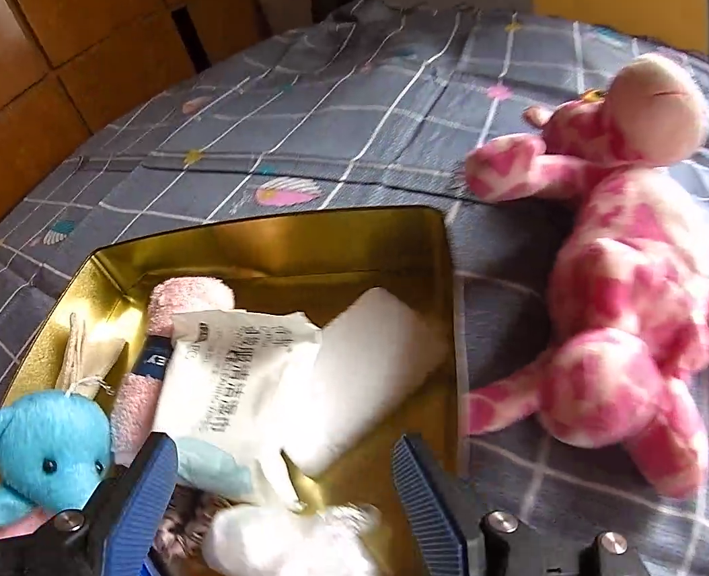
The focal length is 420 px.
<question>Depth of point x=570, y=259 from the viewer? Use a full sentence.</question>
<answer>From the viewpoint of this photo, point x=570, y=259 is 182 mm away.</answer>
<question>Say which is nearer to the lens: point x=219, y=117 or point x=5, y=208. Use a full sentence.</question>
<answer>Of the two, point x=219, y=117 and point x=5, y=208, the one nearest the camera is point x=219, y=117.</answer>
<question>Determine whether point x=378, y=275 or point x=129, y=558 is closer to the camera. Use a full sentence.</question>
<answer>Of point x=378, y=275 and point x=129, y=558, the lower depth value goes to point x=129, y=558.</answer>
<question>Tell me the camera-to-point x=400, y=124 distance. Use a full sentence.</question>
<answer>Looking through the camera, point x=400, y=124 is about 403 mm away.</answer>
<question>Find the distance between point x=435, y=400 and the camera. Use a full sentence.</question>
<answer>The range from the camera to point x=435, y=400 is 207 mm.</answer>
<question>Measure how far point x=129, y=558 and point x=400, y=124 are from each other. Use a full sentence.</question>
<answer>Point x=400, y=124 lies at a distance from point x=129, y=558 of about 419 mm.</answer>
